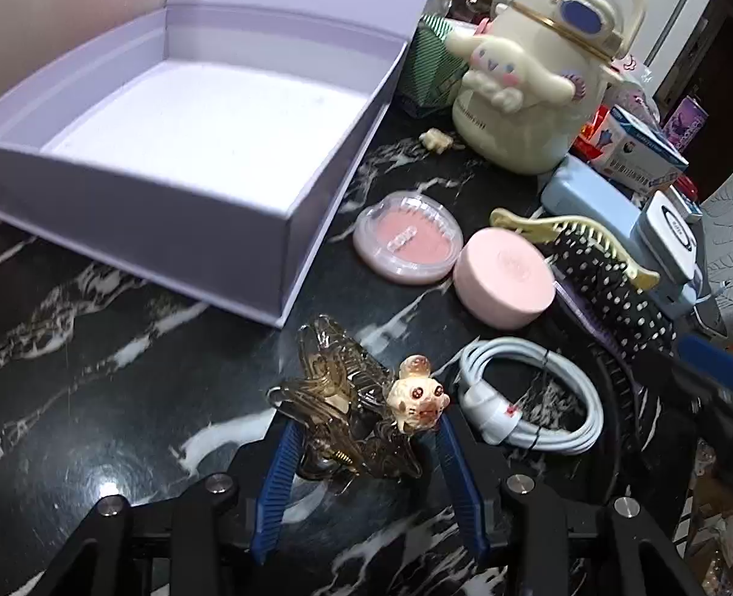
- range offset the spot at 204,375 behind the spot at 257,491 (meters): 0.053
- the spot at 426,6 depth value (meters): 0.219
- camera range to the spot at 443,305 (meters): 0.173
